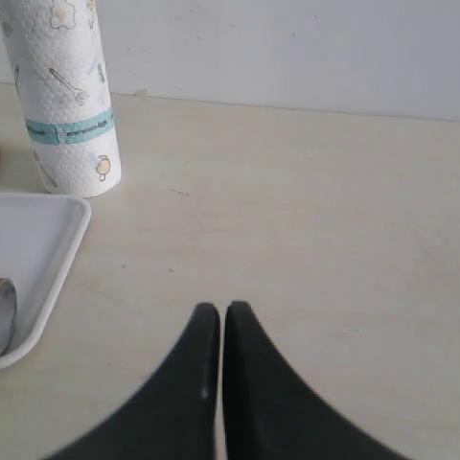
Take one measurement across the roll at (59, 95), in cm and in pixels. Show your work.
True size ≈ 7.6 cm
Endpoints: (21, 102), (108, 88)
Size in the image = sqrt((108 - 21)^2 + (102 - 88)^2) = 88 px
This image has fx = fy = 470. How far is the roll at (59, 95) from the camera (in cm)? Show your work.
Depth = focal length * true size / size in the image = 470 * 7.6 / 88 = 40.6 cm
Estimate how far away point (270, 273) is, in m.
0.385
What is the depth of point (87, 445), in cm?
6.1
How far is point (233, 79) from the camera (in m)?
0.641
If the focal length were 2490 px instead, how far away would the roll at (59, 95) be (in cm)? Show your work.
Depth = focal length * true size / size in the image = 2490 * 7.6 / 88 = 215.0 cm
